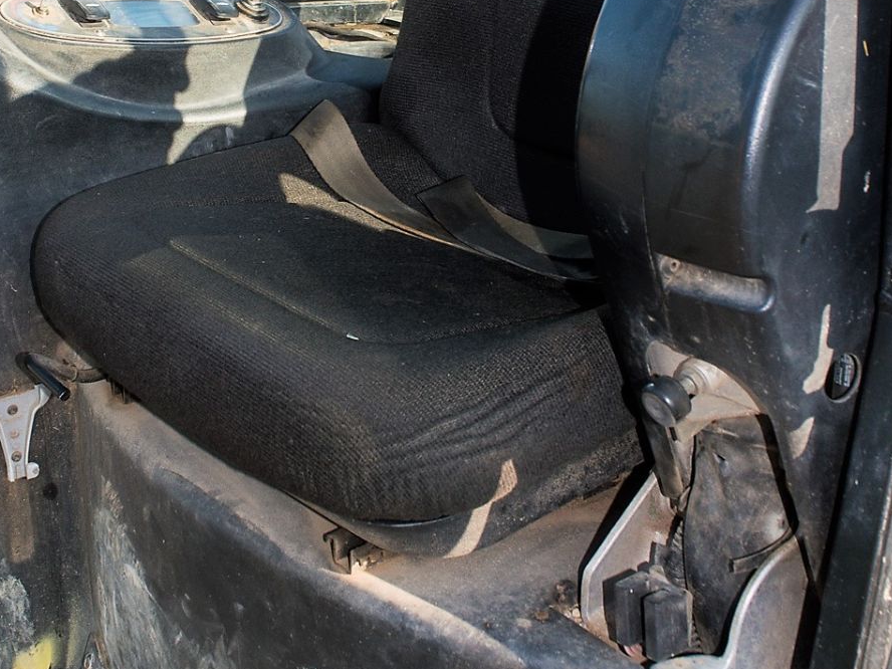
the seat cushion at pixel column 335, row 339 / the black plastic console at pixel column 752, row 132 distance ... 37.9 cm
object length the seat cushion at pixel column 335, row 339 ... 44.7 cm
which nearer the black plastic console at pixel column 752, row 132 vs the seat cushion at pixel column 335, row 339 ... The black plastic console
